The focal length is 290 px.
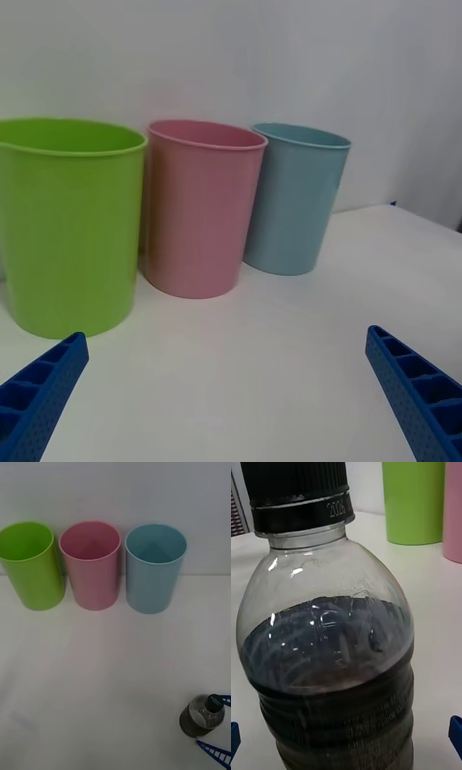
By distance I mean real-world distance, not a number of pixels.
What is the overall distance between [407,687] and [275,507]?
0.078 metres

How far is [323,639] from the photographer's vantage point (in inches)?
3.43

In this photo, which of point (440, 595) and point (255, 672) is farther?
point (440, 595)

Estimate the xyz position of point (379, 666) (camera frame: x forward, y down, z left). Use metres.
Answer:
(0.091, 0.016, -0.011)

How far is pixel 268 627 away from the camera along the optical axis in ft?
0.301

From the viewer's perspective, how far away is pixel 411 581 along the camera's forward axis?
0.448 meters

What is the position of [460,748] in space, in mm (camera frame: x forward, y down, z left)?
(126, 61, -53)

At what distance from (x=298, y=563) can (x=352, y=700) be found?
4.7 cm

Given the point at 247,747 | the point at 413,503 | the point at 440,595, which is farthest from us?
the point at 413,503

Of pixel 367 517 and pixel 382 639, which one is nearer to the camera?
pixel 382 639

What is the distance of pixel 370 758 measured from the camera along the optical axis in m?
0.106

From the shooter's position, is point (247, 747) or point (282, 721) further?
point (247, 747)

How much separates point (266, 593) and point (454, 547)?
18.21 inches

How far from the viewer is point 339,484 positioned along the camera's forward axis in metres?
0.089

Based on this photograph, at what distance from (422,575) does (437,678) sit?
0.812 feet

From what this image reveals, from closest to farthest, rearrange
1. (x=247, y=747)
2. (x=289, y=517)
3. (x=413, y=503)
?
(x=289, y=517) → (x=247, y=747) → (x=413, y=503)

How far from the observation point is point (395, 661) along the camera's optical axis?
94 millimetres

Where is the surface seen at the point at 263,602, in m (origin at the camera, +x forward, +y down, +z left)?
(0.094, -0.004, 0.027)

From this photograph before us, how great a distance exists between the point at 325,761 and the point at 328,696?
0.033 metres

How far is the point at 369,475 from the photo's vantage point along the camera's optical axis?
0.929 m

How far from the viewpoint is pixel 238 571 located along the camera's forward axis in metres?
0.610

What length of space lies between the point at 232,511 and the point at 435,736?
3372mm

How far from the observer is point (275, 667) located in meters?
0.090
